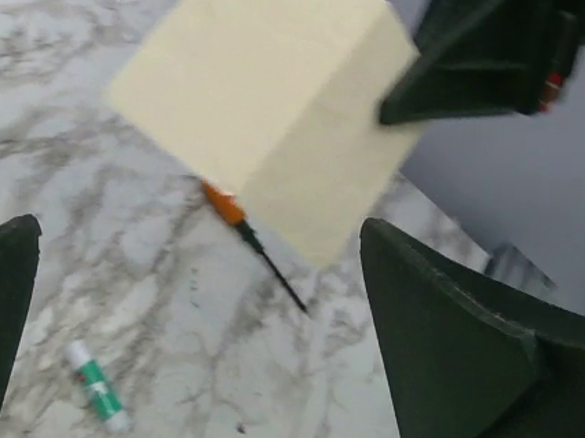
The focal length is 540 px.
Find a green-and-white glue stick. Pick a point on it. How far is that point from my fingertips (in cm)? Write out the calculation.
Where the fingertips would meet: pixel (199, 230), depth ≈ 14.9 cm
Green-and-white glue stick: pixel (101, 393), depth ≈ 44.3 cm
Ahead = object depth − fingertip depth = 44.3 − 14.9 = 29.4 cm
Right of the fingertips ≈ -9.4 cm
Down from the fingertips ≈ 17.2 cm
Straight-line distance = √(ahead² + right² + down²) = √(29.4² + (-9.4)² + 17.2²) = 35.3 cm
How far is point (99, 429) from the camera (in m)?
0.446
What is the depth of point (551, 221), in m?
0.737
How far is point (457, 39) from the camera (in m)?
0.242
